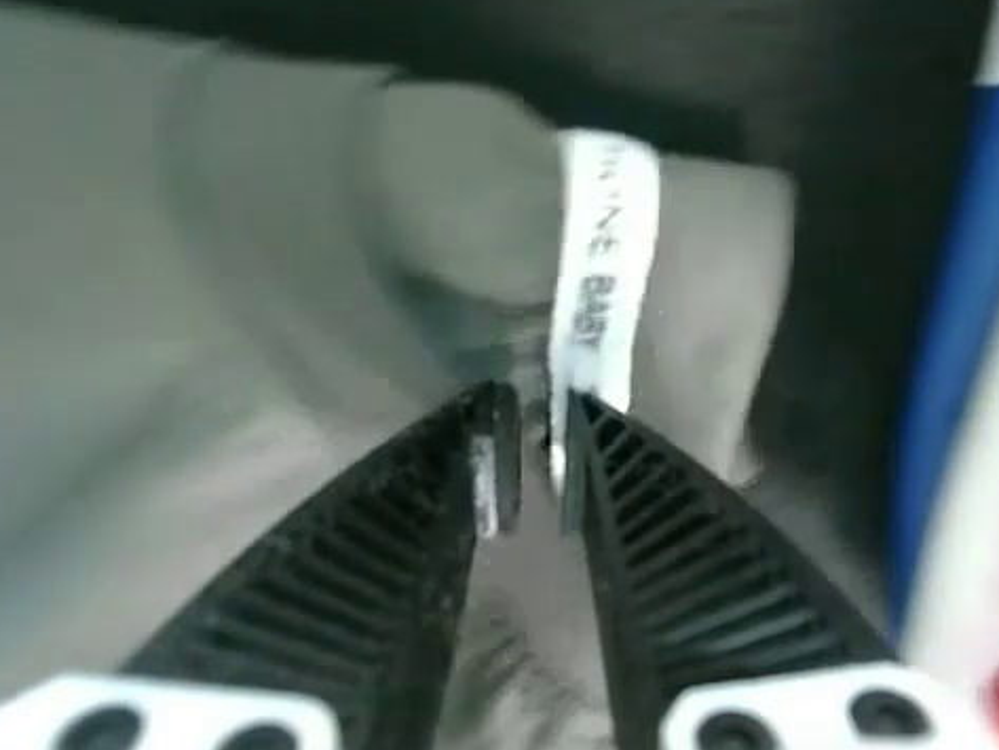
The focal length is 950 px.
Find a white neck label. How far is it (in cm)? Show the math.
Location: (605, 267)
Edges: (552, 312), (638, 318)
Apparent size = √((638 - 552)² + (318 - 312)²) = 86 px
Physical size ≈ 1.2 cm
Depth = focal length × physical size / apparent size = 950 × 1.2 / 86 = 13.3 cm
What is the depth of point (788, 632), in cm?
8.9
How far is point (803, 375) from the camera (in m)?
0.140
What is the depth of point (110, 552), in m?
0.143
